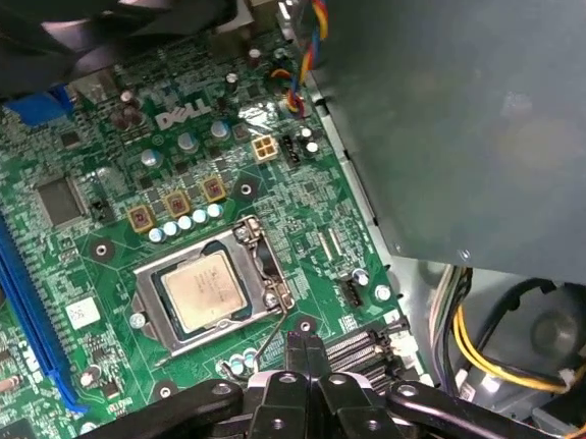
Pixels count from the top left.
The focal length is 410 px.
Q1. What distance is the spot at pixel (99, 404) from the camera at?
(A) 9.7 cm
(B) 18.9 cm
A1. (B)

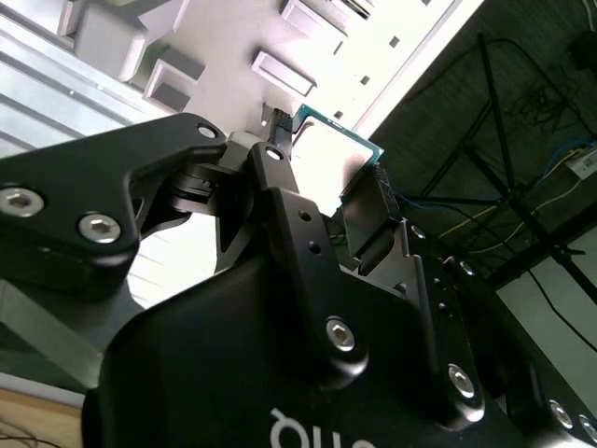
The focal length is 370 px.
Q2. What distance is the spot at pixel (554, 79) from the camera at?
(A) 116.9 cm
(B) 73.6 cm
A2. (A)

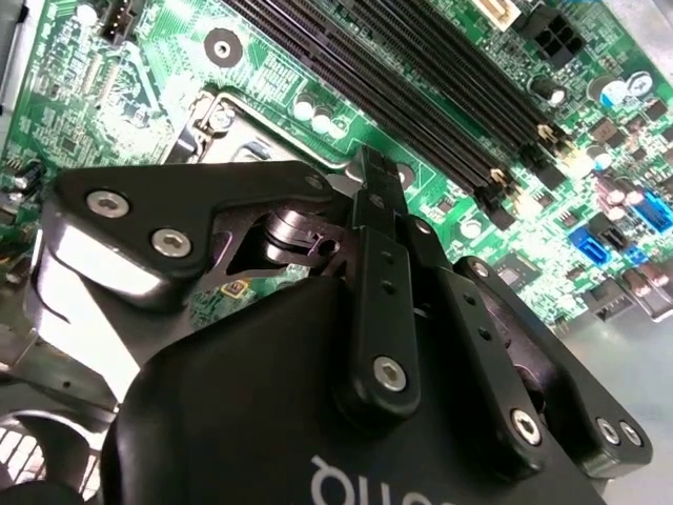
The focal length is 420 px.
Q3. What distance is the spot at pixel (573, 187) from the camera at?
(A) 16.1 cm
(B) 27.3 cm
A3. (A)

